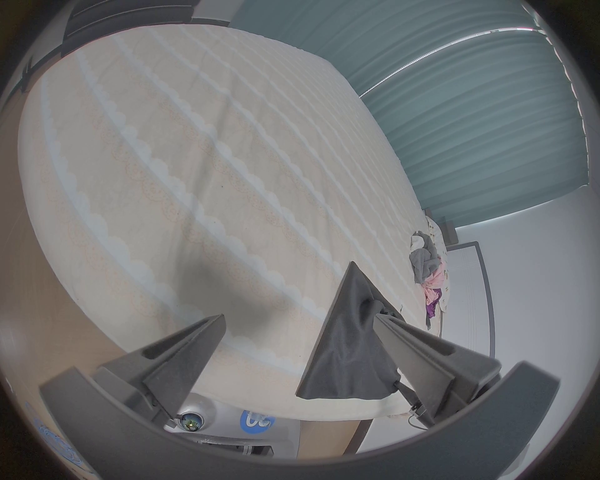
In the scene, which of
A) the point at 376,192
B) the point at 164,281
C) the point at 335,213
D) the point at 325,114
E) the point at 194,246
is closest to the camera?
the point at 164,281

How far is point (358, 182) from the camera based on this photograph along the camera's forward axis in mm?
377

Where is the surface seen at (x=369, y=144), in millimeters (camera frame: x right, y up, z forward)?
(280, 385, 558)

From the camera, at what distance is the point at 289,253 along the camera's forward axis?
0.643ft

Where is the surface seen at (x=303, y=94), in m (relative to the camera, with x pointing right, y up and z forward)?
(0.010, 0.371, 0.324)

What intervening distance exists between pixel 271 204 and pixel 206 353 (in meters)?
0.164

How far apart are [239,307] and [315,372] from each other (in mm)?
127

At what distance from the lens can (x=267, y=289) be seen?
16.7cm

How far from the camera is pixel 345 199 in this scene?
31.1 cm

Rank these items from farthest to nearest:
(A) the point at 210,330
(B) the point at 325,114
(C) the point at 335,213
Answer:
(B) the point at 325,114 → (C) the point at 335,213 → (A) the point at 210,330

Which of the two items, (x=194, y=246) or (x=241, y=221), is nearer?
(x=194, y=246)

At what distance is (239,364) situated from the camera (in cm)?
12.8

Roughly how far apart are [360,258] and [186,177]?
298 millimetres

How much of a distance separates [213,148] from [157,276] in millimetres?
146

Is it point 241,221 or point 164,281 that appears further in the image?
point 241,221

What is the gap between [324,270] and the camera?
9.04 inches

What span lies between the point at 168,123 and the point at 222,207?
12.0 cm

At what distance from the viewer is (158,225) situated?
0.111 meters

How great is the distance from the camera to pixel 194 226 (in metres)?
0.132

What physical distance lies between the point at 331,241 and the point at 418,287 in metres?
0.609

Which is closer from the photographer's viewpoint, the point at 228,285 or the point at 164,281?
the point at 164,281

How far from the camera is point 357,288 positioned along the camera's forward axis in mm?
254

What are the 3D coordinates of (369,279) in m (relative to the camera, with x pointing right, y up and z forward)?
(0.138, -0.077, 0.301)
